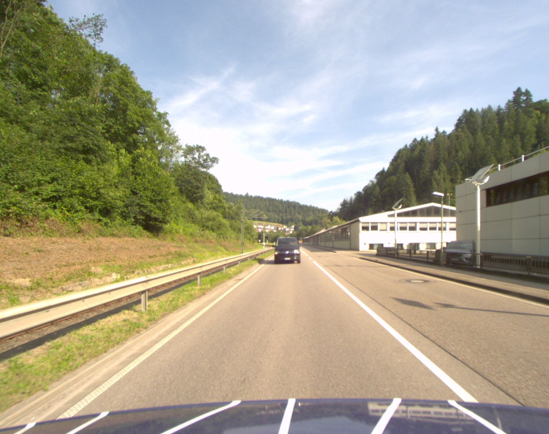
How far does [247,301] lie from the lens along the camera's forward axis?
29.0 feet

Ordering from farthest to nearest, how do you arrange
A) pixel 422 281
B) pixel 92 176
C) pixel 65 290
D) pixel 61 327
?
1. pixel 92 176
2. pixel 65 290
3. pixel 422 281
4. pixel 61 327

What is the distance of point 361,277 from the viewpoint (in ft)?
44.3

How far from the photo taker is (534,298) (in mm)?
7260

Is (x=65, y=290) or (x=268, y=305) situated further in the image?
(x=65, y=290)

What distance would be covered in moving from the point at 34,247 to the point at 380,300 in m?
16.7

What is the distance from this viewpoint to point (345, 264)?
20.7 meters

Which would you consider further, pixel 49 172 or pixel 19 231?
pixel 49 172

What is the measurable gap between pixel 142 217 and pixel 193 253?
7.79 meters

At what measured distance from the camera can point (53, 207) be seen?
852 inches

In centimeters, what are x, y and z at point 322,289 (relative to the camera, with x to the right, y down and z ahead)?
(169, 250, 1036)

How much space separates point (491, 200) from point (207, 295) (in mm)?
25133

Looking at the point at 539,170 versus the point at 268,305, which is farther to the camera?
the point at 539,170

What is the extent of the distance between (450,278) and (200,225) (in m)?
55.6

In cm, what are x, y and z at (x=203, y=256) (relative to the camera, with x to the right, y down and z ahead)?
(-790, 463, 3575)

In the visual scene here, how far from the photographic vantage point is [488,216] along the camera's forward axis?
24391 millimetres

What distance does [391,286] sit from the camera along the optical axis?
34.7 feet

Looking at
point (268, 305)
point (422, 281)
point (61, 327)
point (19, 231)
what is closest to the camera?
point (61, 327)

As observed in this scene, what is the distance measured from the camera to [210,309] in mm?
8000

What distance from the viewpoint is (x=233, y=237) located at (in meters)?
75.9

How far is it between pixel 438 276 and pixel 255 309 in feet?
27.0

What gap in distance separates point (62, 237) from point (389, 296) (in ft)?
64.7

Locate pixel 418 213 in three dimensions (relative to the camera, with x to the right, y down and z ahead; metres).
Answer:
(19.60, -0.43, 41.11)
